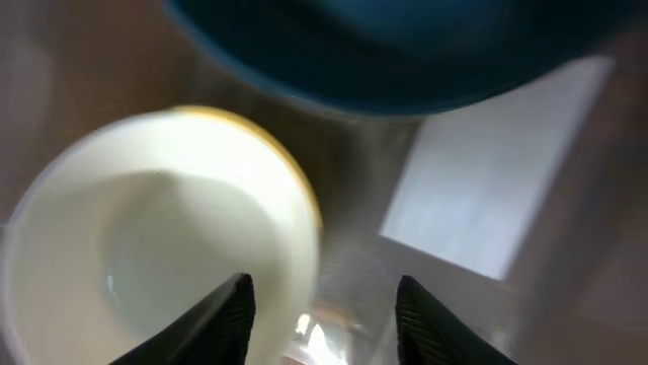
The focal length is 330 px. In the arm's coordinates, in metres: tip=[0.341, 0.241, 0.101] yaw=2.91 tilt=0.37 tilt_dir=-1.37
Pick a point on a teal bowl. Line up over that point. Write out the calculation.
Teal bowl: pixel (406, 51)
Going straight down, the gripper lands at: (349, 223)
Gap right in the image: about 0.028 m
Gap up in the image: about 0.093 m
Image right, in the arm's axes = (cos(yaw), sin(yaw)) = (cos(2.91), sin(2.91)) = (-0.973, 0.230)
Image up, in the arm's axes = (-sin(yaw), cos(yaw)) = (-0.230, -0.973)
Move = gap right * image right + gap up * image up = 0.028 * (-0.973, 0.230) + 0.093 * (-0.230, -0.973) = (-0.049, -0.084) m
Target = tip + move = (0.341, 0.241) + (-0.049, -0.084) = (0.292, 0.157) m
Length of the move = sqrt((-0.049)^2 + (-0.084)^2) = 0.097 m
Lined up already (within 0.02 m)? 0.097 >= 0.02, so no
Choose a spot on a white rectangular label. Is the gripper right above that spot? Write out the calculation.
White rectangular label: pixel (497, 173)
Going straight down, the gripper lands at: (349, 223)
Gap right in the image: about 0.081 m
Gap up in the image: about 0.031 m
Image right, in the arm's axes = (cos(yaw), sin(yaw)) = (cos(2.91), sin(2.91)) = (-0.973, 0.230)
Image up, in the arm's axes = (-sin(yaw), cos(yaw)) = (-0.230, -0.973)
Move = gap right * image right + gap up * image up = 0.081 * (-0.973, 0.230) + 0.031 * (-0.230, -0.973) = (-0.086, -0.012) m
Target = tip + move = (0.341, 0.241) + (-0.086, -0.012) = (0.255, 0.229) m
Length of the move = sqrt((-0.086)^2 + (-0.012)^2) = 0.087 m
Lined up (within 0.02 m)? 0.087 >= 0.02, so no
